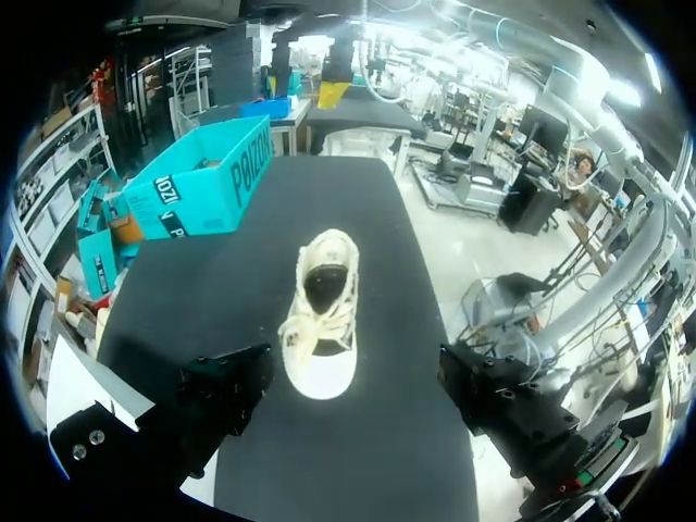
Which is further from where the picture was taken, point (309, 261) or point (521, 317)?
point (521, 317)

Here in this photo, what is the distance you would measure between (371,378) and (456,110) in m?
3.87

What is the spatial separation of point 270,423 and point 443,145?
132.31 inches

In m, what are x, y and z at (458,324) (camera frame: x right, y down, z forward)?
(0.534, 0.290, 1.079)

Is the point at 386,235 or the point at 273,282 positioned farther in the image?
the point at 386,235

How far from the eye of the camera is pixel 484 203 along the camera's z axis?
1.81m

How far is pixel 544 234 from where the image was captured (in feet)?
6.46

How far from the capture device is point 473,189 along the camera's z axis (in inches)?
67.03

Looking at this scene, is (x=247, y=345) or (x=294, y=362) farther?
(x=247, y=345)

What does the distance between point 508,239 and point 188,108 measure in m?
5.04

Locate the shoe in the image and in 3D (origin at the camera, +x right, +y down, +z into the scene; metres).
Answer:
[321, 311], at (-0.040, 0.051, 0.268)

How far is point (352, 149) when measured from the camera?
258.0 cm

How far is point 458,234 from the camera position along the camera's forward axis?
169.4cm

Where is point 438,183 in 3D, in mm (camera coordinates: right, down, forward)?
(815, -827, 2024)

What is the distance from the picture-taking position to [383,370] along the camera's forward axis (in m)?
0.30

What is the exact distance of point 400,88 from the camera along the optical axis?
313.4 centimetres

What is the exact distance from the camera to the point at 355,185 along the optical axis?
593mm

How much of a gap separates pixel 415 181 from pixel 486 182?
72.4 cm
